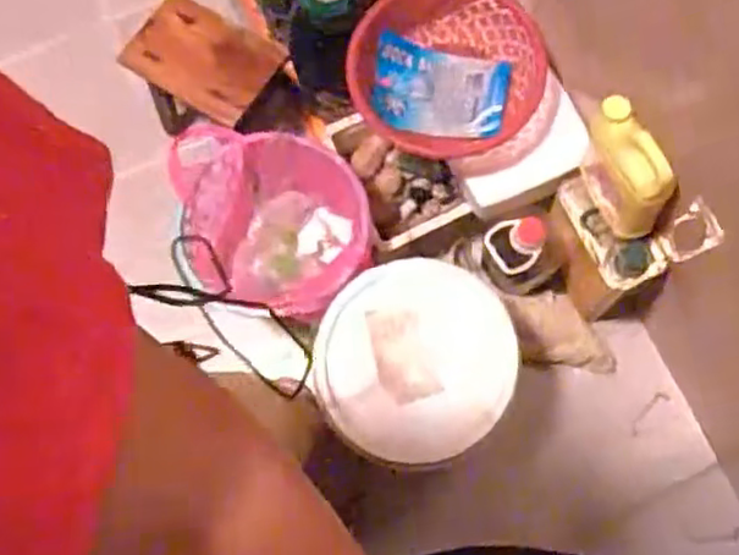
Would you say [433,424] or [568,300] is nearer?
[433,424]

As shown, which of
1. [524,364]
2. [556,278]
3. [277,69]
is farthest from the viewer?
[277,69]

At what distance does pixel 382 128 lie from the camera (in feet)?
3.725

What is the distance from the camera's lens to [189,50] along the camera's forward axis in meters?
1.374

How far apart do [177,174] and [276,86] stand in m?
0.295

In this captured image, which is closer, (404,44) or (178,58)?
(404,44)

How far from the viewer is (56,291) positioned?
0.834ft

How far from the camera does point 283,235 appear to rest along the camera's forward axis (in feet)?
4.004

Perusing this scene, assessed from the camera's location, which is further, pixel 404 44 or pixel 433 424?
pixel 404 44

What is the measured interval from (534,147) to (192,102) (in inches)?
24.27

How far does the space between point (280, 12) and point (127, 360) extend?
3.664ft

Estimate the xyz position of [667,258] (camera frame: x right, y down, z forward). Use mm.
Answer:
(398, -24, 1012)

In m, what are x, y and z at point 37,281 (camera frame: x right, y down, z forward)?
(-0.101, 0.001, 0.251)

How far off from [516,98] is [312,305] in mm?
416

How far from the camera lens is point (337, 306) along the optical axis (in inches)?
40.53

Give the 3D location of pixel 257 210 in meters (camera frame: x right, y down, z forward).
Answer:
(-0.170, -0.103, 1.214)

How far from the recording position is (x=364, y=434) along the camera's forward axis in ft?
3.218

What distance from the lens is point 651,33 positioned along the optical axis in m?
1.169

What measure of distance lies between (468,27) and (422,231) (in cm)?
32.6

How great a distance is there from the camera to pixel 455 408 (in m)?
0.962

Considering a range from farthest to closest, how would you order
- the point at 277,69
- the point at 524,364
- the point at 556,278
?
1. the point at 277,69
2. the point at 524,364
3. the point at 556,278

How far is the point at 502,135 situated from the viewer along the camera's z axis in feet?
3.611

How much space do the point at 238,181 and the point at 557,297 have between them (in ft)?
1.757
